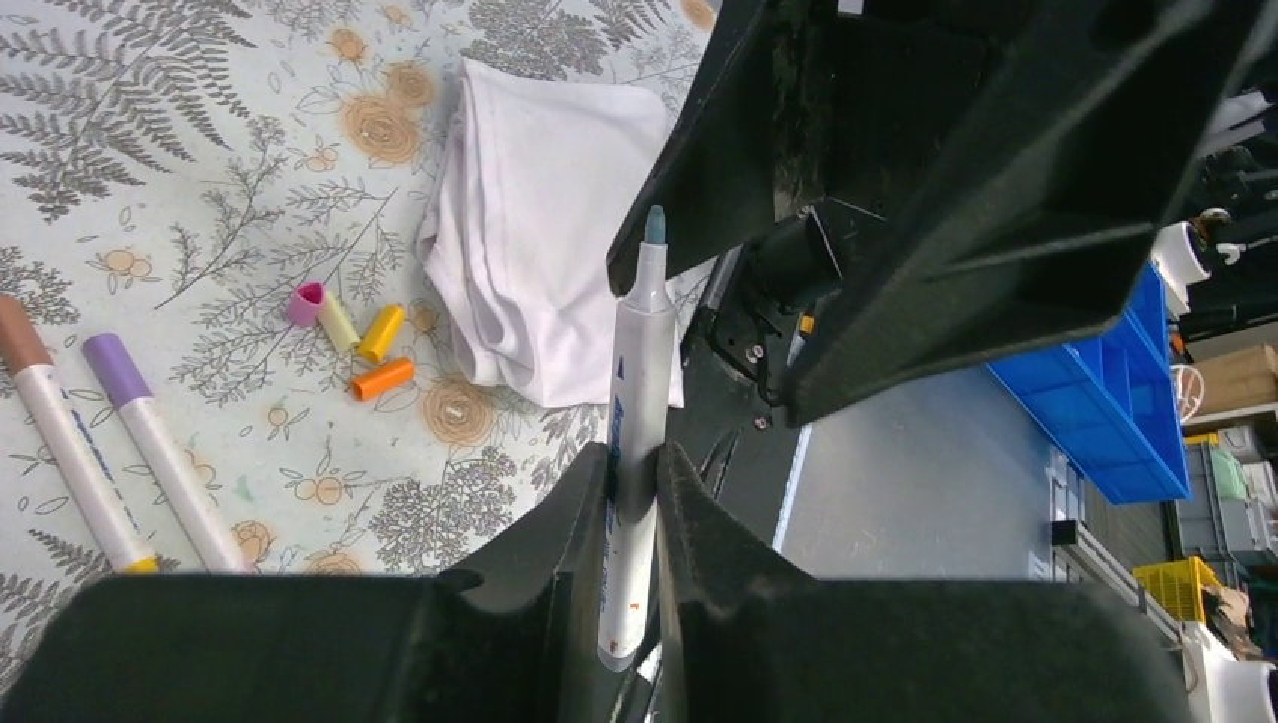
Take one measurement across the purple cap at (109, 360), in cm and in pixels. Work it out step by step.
Real size: about 3.0 cm
Opposite edges: (95, 336), (133, 400)
Size in pixels = sqrt((133 - 95)^2 + (400 - 336)^2) = 74 px
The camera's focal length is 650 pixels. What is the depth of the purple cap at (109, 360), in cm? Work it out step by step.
Depth = focal length * real size / size in pixels = 650 * 3.0 / 74 = 26.4 cm
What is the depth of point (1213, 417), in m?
3.425
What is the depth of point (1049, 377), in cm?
70.2
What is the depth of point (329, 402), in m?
0.316
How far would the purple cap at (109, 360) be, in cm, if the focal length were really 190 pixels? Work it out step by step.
Depth = focal length * real size / size in pixels = 190 * 3.0 / 74 = 7.7 cm
